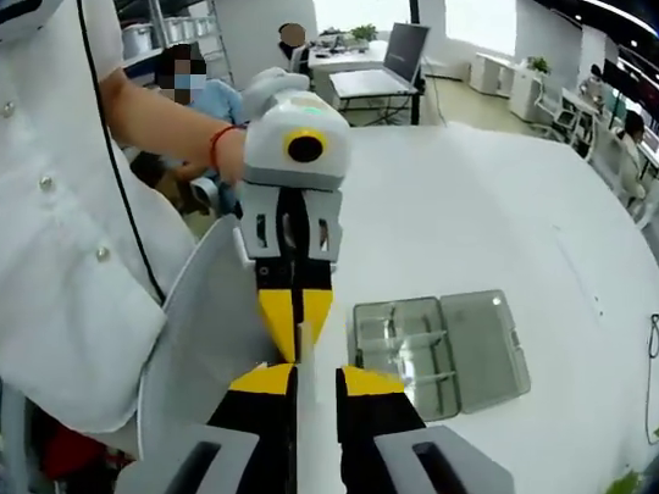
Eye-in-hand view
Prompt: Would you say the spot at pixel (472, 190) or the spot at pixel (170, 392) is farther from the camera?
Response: The spot at pixel (472, 190) is further.

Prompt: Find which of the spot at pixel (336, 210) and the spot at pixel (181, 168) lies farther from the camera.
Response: I think the spot at pixel (181, 168).

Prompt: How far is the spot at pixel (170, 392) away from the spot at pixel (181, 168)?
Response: It comes to 103.0 centimeters.

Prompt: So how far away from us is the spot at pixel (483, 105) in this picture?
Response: About 295.8 centimeters.

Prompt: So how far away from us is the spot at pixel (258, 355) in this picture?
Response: It's about 31.4 centimeters away.

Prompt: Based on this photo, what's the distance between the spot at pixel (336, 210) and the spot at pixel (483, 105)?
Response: Just about 419.6 centimeters.

